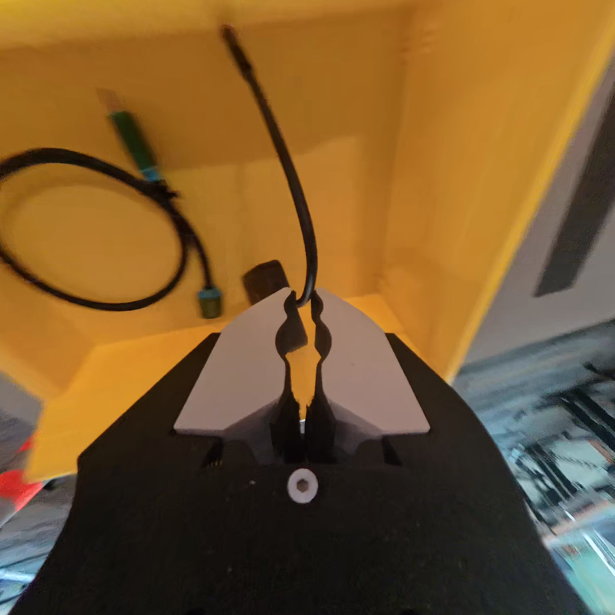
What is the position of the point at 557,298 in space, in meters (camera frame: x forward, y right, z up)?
(0.305, 0.295, 0.010)

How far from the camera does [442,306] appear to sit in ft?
0.521

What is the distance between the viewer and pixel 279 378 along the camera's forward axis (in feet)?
0.254

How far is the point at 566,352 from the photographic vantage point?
70.90 inches

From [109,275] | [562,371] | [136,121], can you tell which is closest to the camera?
[136,121]

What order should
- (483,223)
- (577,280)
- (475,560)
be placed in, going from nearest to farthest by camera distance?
(475,560)
(483,223)
(577,280)

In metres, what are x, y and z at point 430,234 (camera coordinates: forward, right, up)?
(0.156, 0.074, 0.044)

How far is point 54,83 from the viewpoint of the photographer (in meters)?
0.126

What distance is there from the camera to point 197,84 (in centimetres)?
13.6

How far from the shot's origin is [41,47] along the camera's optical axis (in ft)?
0.387

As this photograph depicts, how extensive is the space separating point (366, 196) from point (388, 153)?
0.030 metres

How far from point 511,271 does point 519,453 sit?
3.858 meters

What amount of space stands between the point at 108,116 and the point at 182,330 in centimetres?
15.5

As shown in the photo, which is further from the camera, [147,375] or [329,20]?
[147,375]

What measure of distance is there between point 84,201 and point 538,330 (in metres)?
0.490

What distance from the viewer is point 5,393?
0.245m

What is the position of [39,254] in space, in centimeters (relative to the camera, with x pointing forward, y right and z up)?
(17.1, -17.8, 3.5)

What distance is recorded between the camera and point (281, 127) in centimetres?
15.3

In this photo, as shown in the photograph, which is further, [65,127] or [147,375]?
[147,375]

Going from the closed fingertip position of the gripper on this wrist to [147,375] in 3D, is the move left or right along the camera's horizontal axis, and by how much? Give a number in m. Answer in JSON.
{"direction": "left", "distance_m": 0.125}

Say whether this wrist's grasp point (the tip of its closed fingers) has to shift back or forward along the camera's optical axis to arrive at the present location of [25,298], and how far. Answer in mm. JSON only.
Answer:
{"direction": "forward", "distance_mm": 31}

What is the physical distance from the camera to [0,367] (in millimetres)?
168

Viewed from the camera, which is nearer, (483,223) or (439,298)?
(483,223)

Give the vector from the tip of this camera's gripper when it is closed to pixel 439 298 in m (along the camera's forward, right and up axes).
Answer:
(0.016, 0.084, -0.002)

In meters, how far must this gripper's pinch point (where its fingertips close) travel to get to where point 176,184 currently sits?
0.107

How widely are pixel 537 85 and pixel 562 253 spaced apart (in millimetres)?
249

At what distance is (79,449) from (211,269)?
0.489ft
